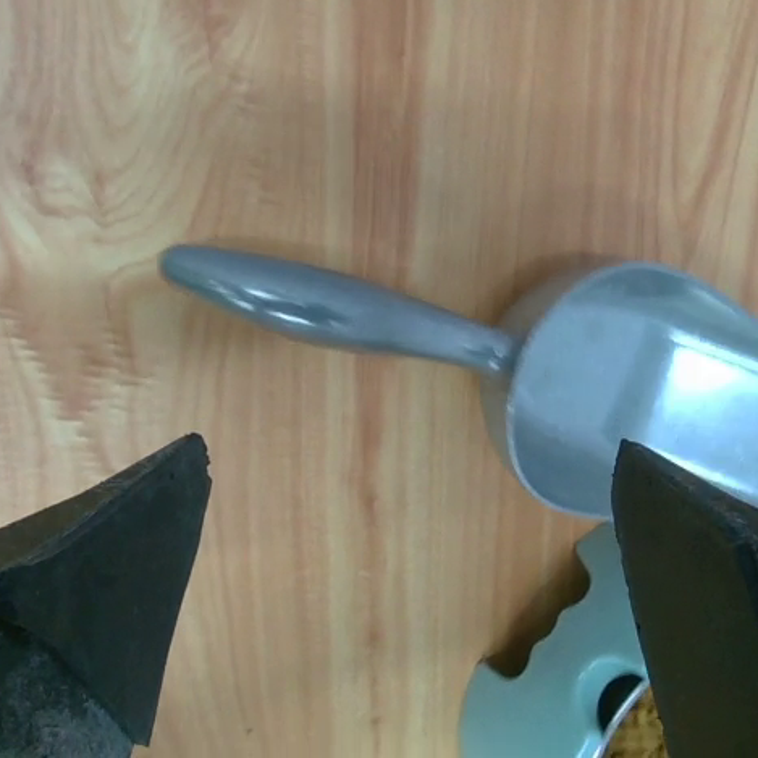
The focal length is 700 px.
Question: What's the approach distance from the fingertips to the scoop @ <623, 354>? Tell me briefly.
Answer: Looking down the gripper's axis, the fingertips are behind the scoop @ <623, 354> by 0.069 metres.

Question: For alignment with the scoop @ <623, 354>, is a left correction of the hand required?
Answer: no

